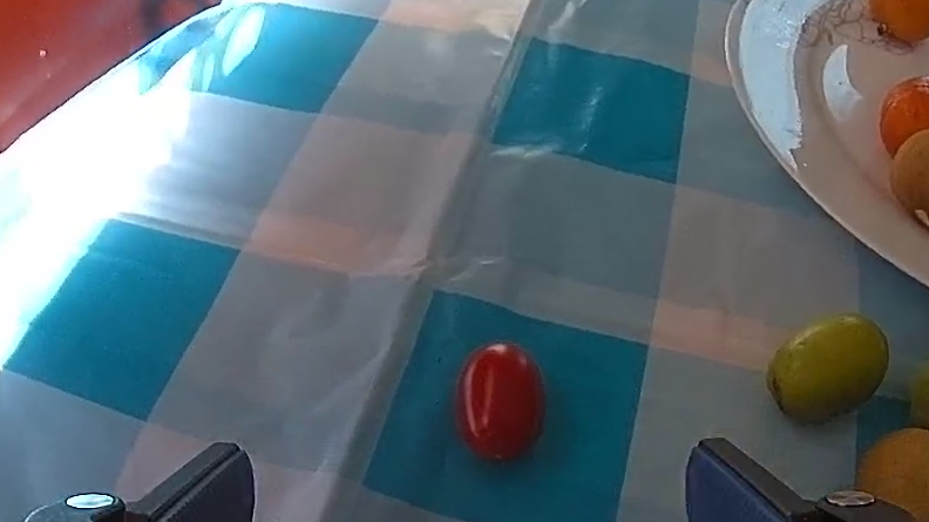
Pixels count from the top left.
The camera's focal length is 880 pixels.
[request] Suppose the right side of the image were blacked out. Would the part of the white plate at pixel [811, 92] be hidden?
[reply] Yes.
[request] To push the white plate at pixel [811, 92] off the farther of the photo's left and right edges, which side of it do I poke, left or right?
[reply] Right.
